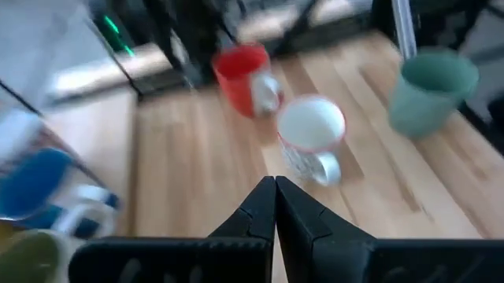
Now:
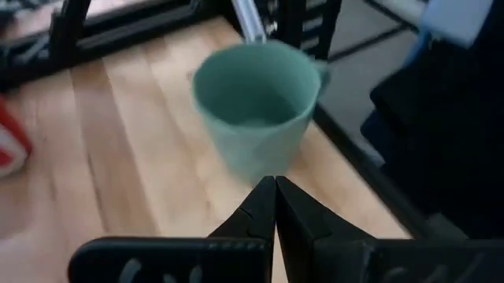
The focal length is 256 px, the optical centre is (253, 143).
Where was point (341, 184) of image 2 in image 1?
[474, 145]
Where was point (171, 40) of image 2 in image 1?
[343, 45]
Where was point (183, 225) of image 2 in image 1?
[366, 153]
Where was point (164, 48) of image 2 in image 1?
[340, 51]
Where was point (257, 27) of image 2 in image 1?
[412, 40]
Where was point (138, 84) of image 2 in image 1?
[325, 73]
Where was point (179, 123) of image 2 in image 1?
[357, 98]
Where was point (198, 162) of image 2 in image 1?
[372, 121]
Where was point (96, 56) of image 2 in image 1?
[293, 51]
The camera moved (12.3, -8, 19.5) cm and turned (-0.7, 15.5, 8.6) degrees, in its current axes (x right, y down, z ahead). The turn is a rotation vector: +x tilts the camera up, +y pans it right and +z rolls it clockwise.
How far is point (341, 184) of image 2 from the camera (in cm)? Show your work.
In image 1: (474, 145)
Lens distortion: small
With the camera's turn undone = (474, 145) rotated by (0.7, -15.5, -8.6) degrees = (372, 119)
Disparity in y = 119 − 184 = -65 px
Pixels from centre = 119 − 143 = -24 px
Depth = (focal length × move down − pixels from centre × move ahead) ÷ disparity = (256 × (-8) − (-24) × 19.5) ÷ (-65) = (-2048 − (-468)) ÷ (-65) = -1580 ÷ (-65) = 24.3 cm
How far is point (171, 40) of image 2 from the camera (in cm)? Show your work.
In image 1: (343, 45)
Lens distortion: small
With the camera's turn undone = (343, 45) rotated by (0.7, -15.5, -8.6) degrees = (256, 39)
Disparity in x = 256 − 171 = 85 px
Pixels from centre = 256 − 253 = 3 px
Depth = (focal length × move right − pixels from centre × move ahead) ÷ disparity = (256 × 12.3 − 3 × 19.5) ÷ 85 = (3148.8 − 58.5) ÷ 85 = 3090.3 ÷ 85 = 36.4 cm
